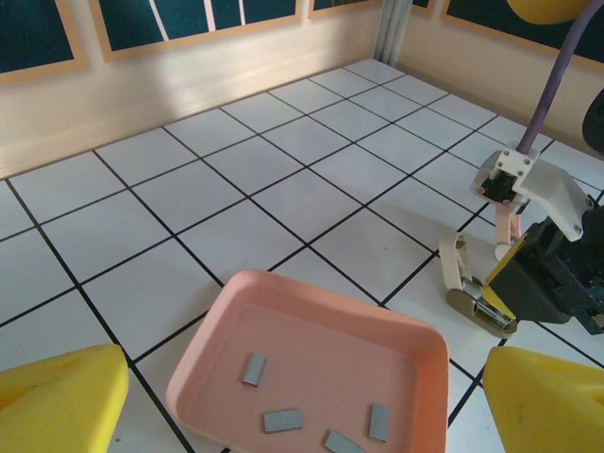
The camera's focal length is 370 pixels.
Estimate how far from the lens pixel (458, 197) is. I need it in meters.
0.486
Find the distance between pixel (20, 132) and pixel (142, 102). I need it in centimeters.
14.7
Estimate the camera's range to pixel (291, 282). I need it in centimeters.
31.6
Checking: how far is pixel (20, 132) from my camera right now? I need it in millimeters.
420
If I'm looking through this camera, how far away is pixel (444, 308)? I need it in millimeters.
360
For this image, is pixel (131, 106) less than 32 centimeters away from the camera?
no
